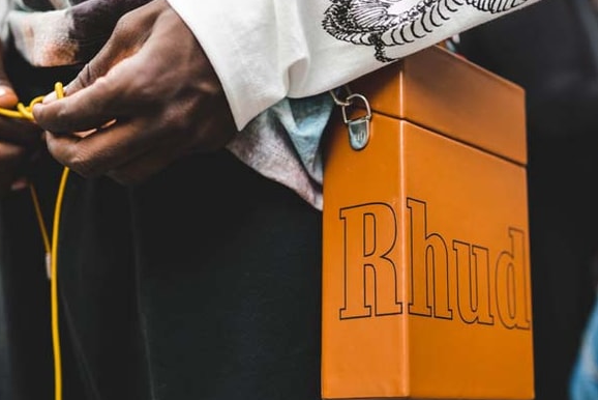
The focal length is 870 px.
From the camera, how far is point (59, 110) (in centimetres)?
70

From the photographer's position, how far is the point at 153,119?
670mm

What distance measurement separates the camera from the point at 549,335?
5.25 ft

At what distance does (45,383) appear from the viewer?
0.93 metres

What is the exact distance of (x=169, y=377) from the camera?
742 millimetres

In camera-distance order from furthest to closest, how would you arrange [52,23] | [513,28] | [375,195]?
[513,28], [52,23], [375,195]

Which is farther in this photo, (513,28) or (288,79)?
(513,28)

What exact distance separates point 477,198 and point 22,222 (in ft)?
1.59

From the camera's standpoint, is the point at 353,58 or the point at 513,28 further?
the point at 513,28

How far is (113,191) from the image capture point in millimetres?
796

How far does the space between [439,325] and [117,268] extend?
30 centimetres

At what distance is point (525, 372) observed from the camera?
0.80 metres

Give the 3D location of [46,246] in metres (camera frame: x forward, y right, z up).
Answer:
(0.93, -0.26, -0.05)

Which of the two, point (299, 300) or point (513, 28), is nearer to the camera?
point (299, 300)

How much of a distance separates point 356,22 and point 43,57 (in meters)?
0.30

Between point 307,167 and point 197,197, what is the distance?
0.32ft

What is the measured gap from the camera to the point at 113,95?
67 centimetres

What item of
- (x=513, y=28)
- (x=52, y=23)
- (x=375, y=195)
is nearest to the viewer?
(x=375, y=195)

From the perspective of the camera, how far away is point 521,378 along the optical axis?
31.1 inches

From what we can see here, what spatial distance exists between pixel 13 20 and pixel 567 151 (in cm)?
104

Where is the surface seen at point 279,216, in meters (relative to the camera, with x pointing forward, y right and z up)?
(0.73, -0.02, -0.01)

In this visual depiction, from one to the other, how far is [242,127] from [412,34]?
153 mm

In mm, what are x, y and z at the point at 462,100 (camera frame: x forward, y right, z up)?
(752, 144, 87)
